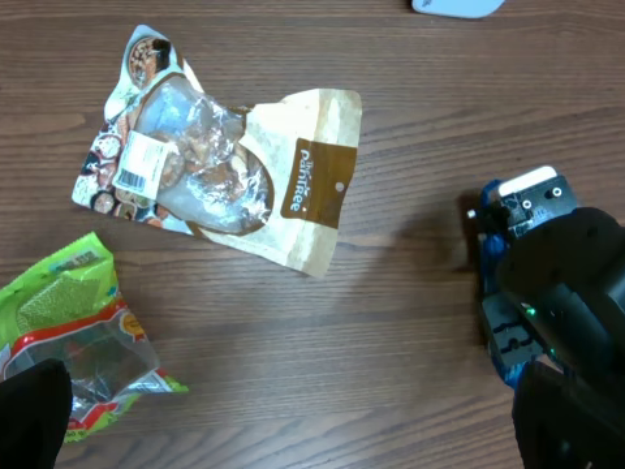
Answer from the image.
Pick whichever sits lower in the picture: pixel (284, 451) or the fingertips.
pixel (284, 451)
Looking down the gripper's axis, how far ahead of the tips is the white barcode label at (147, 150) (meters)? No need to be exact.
approx. 0.26 meters
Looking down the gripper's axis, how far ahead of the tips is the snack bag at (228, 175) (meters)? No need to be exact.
approx. 0.27 meters
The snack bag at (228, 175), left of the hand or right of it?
left
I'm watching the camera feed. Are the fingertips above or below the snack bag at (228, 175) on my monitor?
below
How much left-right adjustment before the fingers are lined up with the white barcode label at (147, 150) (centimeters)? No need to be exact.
11 centimeters left
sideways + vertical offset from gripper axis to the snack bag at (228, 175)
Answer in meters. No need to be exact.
0.05 meters left, 0.04 meters down
